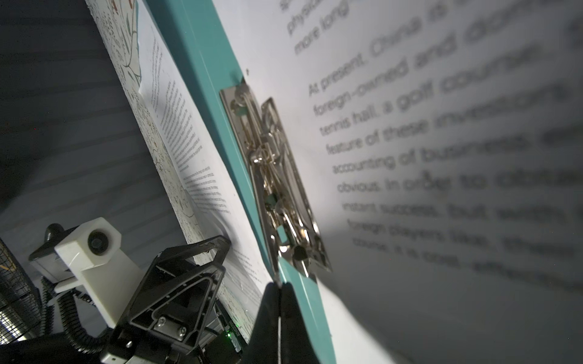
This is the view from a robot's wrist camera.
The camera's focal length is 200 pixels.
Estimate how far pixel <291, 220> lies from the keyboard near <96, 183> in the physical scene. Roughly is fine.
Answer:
I don't see the keyboard anywhere in the frame.
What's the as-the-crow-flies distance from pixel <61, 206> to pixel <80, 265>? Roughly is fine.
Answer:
Somewhere around 46 centimeters.
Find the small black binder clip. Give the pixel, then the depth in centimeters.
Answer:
I can't spot any small black binder clip.
